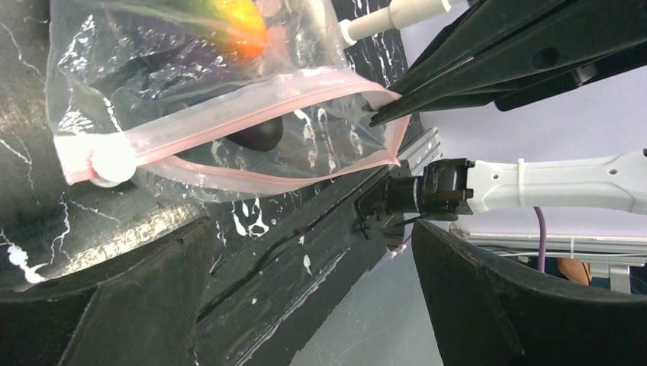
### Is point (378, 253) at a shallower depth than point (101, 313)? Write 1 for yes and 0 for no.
0

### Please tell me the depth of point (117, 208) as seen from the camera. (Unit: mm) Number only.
256

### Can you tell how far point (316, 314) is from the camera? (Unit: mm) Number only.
422

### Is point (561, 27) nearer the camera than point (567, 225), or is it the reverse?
point (561, 27)

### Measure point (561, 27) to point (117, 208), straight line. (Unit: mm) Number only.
293

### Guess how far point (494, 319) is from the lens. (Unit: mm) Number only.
80

